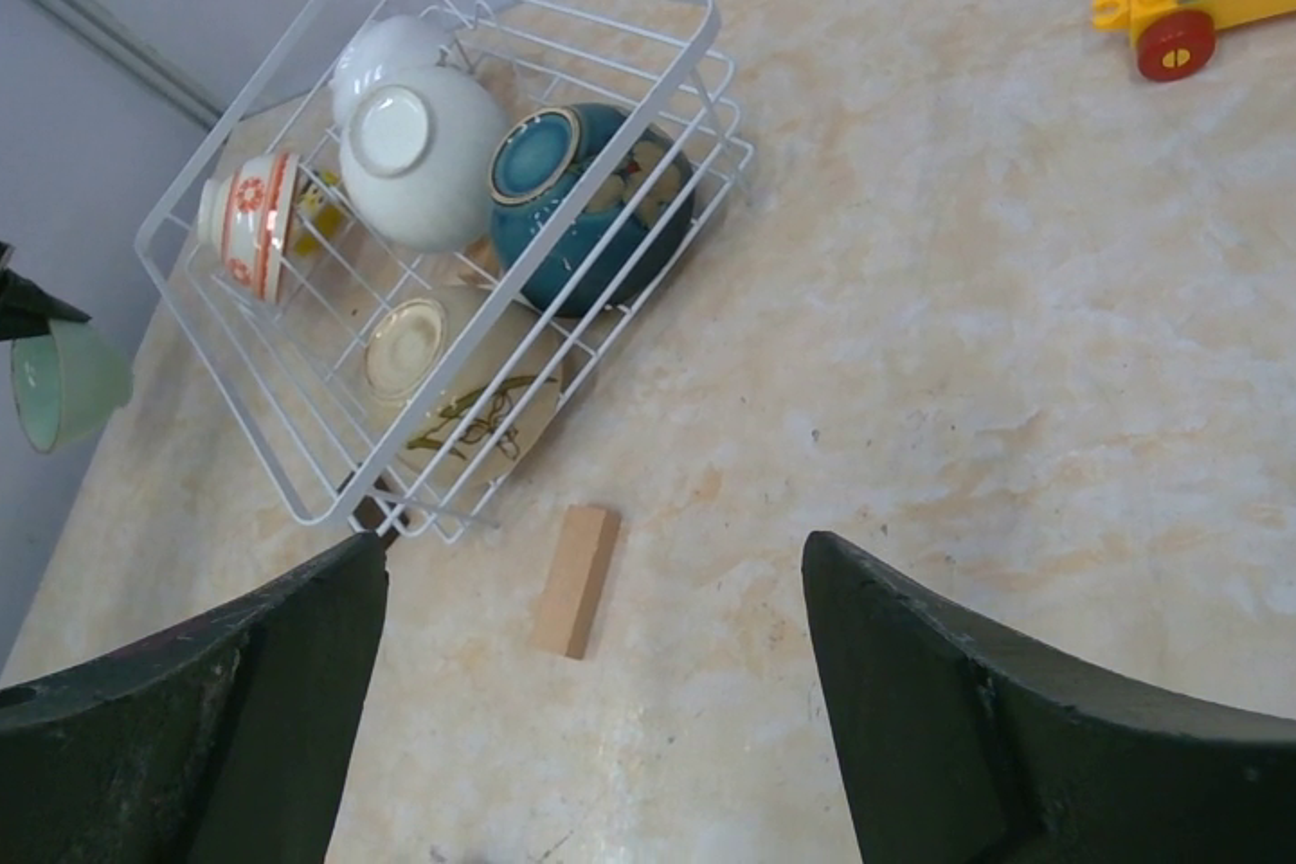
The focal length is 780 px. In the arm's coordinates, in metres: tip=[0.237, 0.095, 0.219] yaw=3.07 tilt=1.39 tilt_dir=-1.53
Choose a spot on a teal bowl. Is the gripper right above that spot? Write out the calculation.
Teal bowl: pixel (553, 144)
Spot straight below the gripper: (878, 703)
Offset right in the image: about -0.098 m
Offset up in the image: about 0.271 m
Image right, in the arm's axes = (cos(yaw), sin(yaw)) = (cos(3.07), sin(3.07)) = (-0.997, 0.072)
Image up, in the arm's axes = (-sin(yaw), cos(yaw)) = (-0.072, -0.997)
Move = offset right * image right + offset up * image up = -0.098 * (-0.997, 0.072) + 0.271 * (-0.072, -0.997) = (0.078, -0.277) m
New position = tip + move = (0.237, 0.095) + (0.078, -0.277) = (0.315, -0.182) m
Distance to move = sqrt(0.078^2 + (-0.277)^2) = 0.288 m
Lined up (within 0.02 m)? 0.288 >= 0.02, so no
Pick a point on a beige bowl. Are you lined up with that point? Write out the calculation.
Beige bowl: pixel (420, 328)
Spot straight below the gripper: (878, 703)
Offset right in the image: about -0.181 m
Offset up in the image: about 0.189 m
Image right, in the arm's axes = (cos(yaw), sin(yaw)) = (cos(3.07), sin(3.07)) = (-0.997, 0.072)
Image up, in the arm's axes = (-sin(yaw), cos(yaw)) = (-0.072, -0.997)
Move = offset right * image right + offset up * image up = -0.181 * (-0.997, 0.072) + 0.189 * (-0.072, -0.997) = (0.167, -0.201) m
New position = tip + move = (0.237, 0.095) + (0.167, -0.201) = (0.404, -0.106) m
Distance to move = sqrt(0.167^2 + (-0.201)^2) = 0.261 m
Lined up (within 0.02 m)? 0.261 >= 0.02, so no
